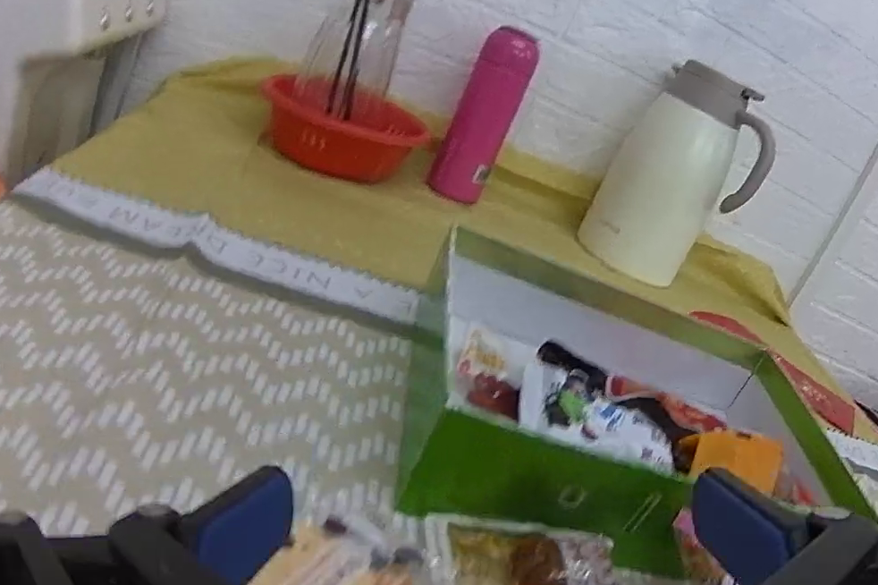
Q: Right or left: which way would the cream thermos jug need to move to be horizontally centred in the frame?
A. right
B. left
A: B.
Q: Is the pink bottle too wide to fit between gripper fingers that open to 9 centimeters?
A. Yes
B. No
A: B.
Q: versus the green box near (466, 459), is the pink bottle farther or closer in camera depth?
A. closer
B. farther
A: B.
